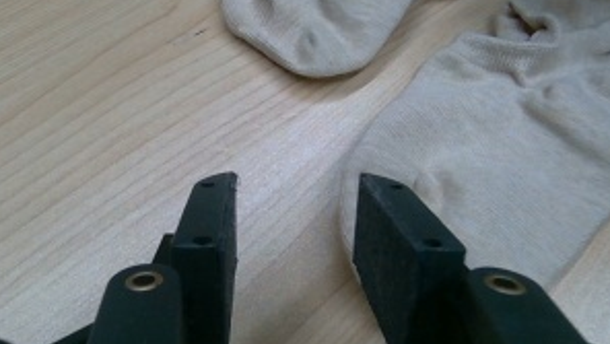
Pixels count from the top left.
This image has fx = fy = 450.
- Where along the depth axis is point (42, 250), counting from the camera?
- ~0.135 metres
- How far does point (316, 186) lie from the point of view of this shot?
- ~0.159 metres
- Point (277, 7) or point (15, 145): which one is nearer the camera?
- point (15, 145)
- Depth reading at point (44, 194)?
- ~0.145 metres
- If I'm looking through this camera, how far away is point (608, 233)?
- ~0.162 metres
- How far is point (213, 190) from where the picture was taken?
- ~0.092 metres
- From point (277, 7), how far is point (15, 145)?
- ~0.120 metres
